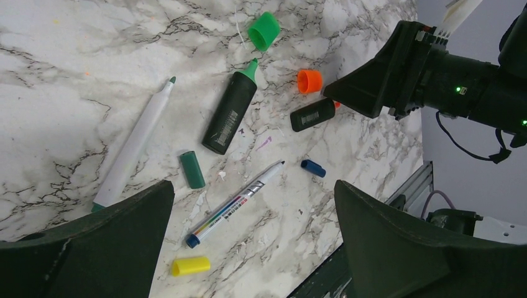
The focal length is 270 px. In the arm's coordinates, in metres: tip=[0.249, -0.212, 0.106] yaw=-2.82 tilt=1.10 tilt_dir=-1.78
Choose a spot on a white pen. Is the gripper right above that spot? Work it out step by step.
White pen: at (114, 183)
Where the gripper would land: (173, 176)
Offset right in the picture ≈ -0.045 m
Offset up in the picture ≈ -0.002 m
Picture right, in the arm's axes = (cos(yaw), sin(yaw)) = (cos(-2.82), sin(-2.82)) = (-0.949, -0.316)
Picture up, in the arm's axes = (-sin(yaw), cos(yaw)) = (0.316, -0.949)
Move = offset right × picture right + offset up × picture up = -0.045 × (-0.949, -0.316) + (-0.002) × (0.316, -0.949) = (0.042, 0.016) m
New position = tip + move = (0.249, -0.212) + (0.042, 0.016) = (0.291, -0.196) m
Length of the move = √(0.042² + 0.016²) = 0.045 m
Lined up (within 0.02 m)? 0.045 ≥ 0.02, so no
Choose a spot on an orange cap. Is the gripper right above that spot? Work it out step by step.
Orange cap: at (310, 81)
Where the gripper would land: (173, 176)
Offset right in the picture ≈ 0.159 m
Offset up in the picture ≈ 0.102 m
Picture right, in the arm's axes = (cos(yaw), sin(yaw)) = (cos(-2.82), sin(-2.82)) = (-0.949, -0.316)
Picture up, in the arm's axes = (-sin(yaw), cos(yaw)) = (0.316, -0.949)
Move = offset right × picture right + offset up × picture up = 0.159 × (-0.949, -0.316) + 0.102 × (0.316, -0.949) = (-0.119, -0.147) m
New position = tip + move = (0.249, -0.212) + (-0.119, -0.147) = (0.130, -0.359) m
Length of the move = √((-0.119)² + (-0.147)²) = 0.189 m
Lined up (within 0.02 m)? 0.189 ≥ 0.02, so no
